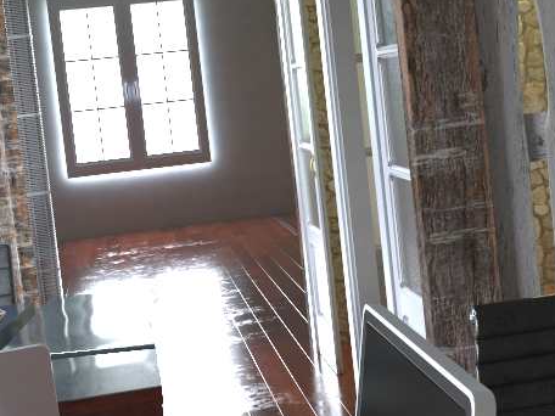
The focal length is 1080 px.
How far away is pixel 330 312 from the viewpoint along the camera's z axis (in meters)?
5.53

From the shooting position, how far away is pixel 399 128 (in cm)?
375

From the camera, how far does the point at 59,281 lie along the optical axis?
558cm

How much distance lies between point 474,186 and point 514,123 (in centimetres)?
19

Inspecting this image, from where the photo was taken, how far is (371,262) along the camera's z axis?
486cm

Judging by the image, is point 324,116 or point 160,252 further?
point 160,252

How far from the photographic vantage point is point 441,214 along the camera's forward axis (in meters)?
2.52

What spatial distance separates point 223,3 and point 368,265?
772cm

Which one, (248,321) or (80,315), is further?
(248,321)

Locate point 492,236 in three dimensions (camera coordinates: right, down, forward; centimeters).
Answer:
(51, 7, 254)

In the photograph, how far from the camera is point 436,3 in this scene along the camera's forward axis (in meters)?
2.47

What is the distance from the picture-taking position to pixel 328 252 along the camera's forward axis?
18.1 feet

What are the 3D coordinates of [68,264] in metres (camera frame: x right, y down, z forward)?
(-1.96, 0.53, 10.29)

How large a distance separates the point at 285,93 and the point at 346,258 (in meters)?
1.63

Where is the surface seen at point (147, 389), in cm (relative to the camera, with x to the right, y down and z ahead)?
(-39, 54, 330)

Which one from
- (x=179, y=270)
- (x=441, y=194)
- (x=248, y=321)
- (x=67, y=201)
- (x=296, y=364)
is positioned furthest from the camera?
(x=67, y=201)

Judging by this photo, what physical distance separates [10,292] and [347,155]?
1.65m

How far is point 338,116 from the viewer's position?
478cm

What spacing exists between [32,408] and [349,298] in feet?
7.31

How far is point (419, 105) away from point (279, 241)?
25.6 ft

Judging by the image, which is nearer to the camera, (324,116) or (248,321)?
(324,116)

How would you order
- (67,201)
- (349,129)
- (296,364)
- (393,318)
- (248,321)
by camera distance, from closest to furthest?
(393,318)
(349,129)
(296,364)
(248,321)
(67,201)

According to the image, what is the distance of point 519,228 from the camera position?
2.59 m
